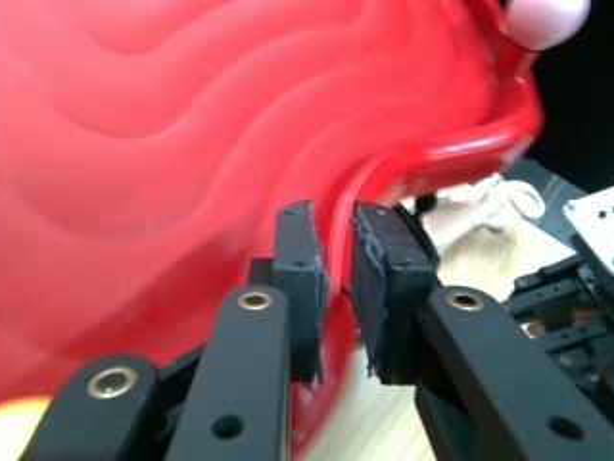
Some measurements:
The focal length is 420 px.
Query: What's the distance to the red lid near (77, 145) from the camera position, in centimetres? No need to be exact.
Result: 11 cm
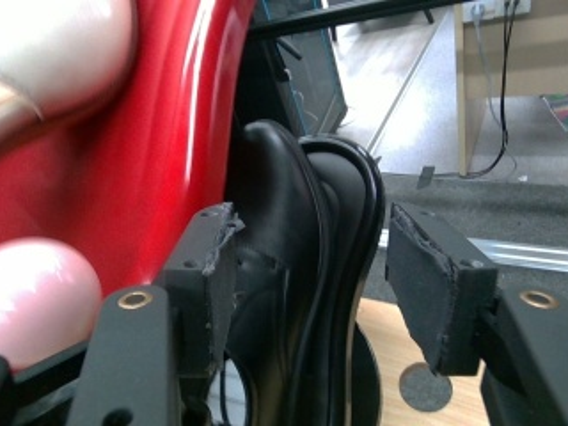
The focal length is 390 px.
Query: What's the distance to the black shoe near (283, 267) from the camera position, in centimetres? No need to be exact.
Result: 25 cm
